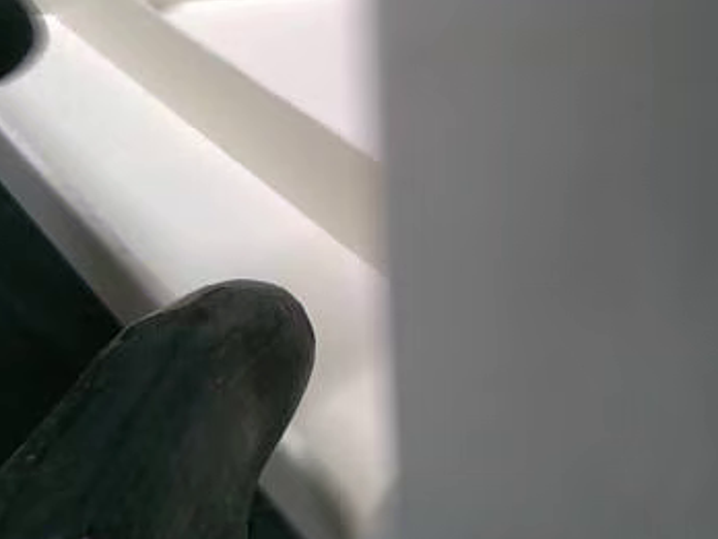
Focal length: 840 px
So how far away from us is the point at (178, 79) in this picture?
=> roughly 23.8 cm
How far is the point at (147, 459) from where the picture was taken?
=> roughly 6.5 cm
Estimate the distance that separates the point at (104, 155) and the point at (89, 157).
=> roughly 0.4 cm
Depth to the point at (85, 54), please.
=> roughly 28.4 cm
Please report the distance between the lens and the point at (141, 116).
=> roughly 24.9 cm
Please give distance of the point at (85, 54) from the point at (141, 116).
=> roughly 5.2 cm
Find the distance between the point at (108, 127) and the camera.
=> roughly 24.7 cm
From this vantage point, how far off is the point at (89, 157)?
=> roughly 23.4 cm
